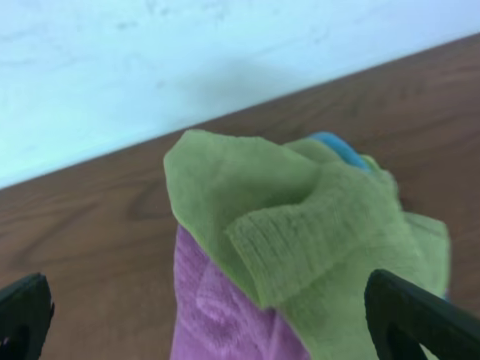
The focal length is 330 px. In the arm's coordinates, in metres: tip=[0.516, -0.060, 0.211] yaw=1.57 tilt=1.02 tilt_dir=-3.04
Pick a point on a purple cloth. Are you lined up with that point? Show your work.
Purple cloth: at (223, 331)
Going straight down, the gripper lands at: (238, 352)
Offset right in the image ≈ -0.011 m
Offset up in the image ≈ 0.015 m
Image right, in the arm's axes = (cos(yaw), sin(yaw)) = (cos(1.57), sin(1.57)) = (0.001, 1.000)
Image up, in the arm's axes = (-sin(yaw), cos(yaw)) = (-1.000, 0.001)
Move = offset right * image right + offset up * image up = -0.011 * (0.001, 1.000) + 0.015 * (-1.000, 0.001) = (-0.015, -0.011) m
Goal = tip + move = (0.516, -0.060) + (-0.015, -0.011) = (0.501, -0.071) m
Length of the move = sqrt((-0.015)^2 + (-0.011)^2) = 0.019 m
Lined up (within 0.02 m)? 0.019 < 0.02, so yes
